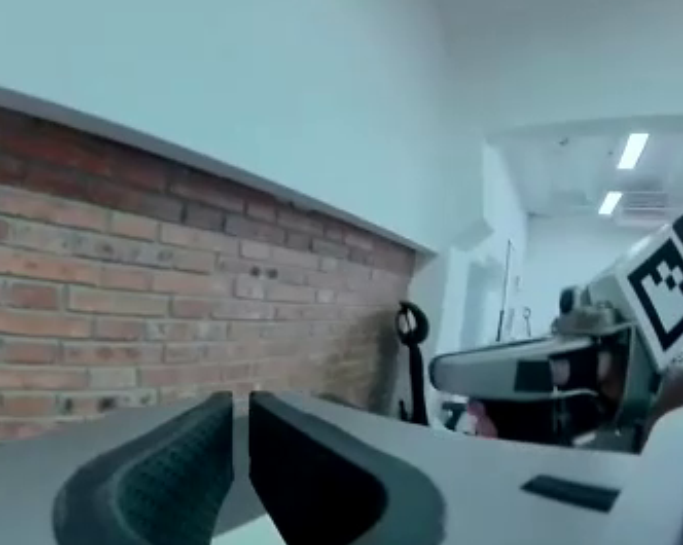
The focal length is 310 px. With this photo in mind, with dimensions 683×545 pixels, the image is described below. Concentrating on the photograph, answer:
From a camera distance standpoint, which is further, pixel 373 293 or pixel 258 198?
pixel 373 293

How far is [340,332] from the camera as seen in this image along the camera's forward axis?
4.211 ft

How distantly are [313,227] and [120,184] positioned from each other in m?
0.666

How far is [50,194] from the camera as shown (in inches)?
16.08

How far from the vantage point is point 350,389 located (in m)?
1.408

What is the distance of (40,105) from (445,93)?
2134mm

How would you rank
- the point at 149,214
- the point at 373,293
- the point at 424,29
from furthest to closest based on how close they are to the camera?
the point at 424,29 → the point at 373,293 → the point at 149,214

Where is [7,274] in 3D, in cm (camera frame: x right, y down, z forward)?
(-60.1, 2.1, 35.7)

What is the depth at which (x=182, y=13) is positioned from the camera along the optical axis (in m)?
0.454

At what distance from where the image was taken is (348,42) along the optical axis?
0.953 meters

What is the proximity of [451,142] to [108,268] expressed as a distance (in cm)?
191.6

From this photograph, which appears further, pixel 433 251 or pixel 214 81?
pixel 433 251

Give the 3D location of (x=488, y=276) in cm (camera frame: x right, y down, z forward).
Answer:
(140.3, 5.3, 303.0)

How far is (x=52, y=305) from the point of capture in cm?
43.7

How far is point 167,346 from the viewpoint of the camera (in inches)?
26.28

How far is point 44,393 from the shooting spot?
429 millimetres

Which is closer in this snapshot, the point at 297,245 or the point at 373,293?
the point at 297,245

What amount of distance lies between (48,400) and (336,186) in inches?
37.00

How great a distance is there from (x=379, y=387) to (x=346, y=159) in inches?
46.76

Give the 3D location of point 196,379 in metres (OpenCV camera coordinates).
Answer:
(-0.369, 0.297, 0.747)

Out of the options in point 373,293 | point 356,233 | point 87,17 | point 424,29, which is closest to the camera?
point 87,17

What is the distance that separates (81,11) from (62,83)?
0.496 feet

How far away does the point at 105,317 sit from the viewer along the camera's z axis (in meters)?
0.535
